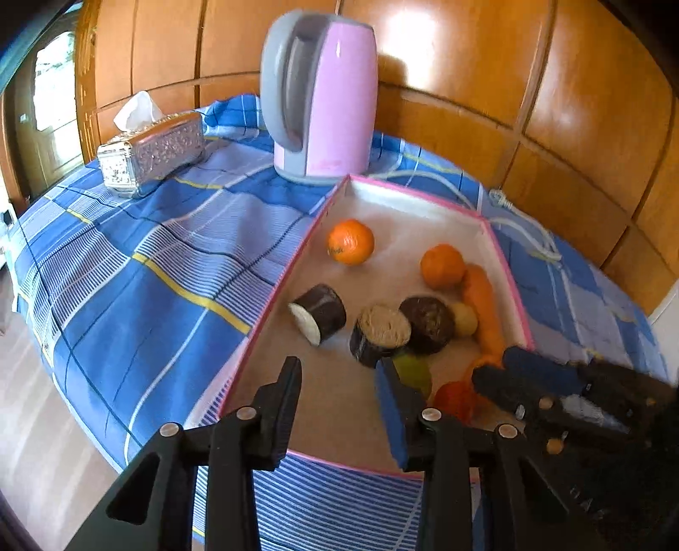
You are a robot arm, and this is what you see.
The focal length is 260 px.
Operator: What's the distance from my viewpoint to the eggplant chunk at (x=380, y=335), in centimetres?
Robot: Around 14.3 centimetres
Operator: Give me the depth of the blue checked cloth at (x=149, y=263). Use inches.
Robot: Around 7.2 inches
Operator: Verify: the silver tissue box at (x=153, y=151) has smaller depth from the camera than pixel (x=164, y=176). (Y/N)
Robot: Y
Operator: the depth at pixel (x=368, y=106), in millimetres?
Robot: Around 269 millimetres
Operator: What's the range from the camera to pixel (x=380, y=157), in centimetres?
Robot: Around 44.8 centimetres
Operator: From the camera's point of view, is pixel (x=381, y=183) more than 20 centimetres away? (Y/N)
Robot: Y
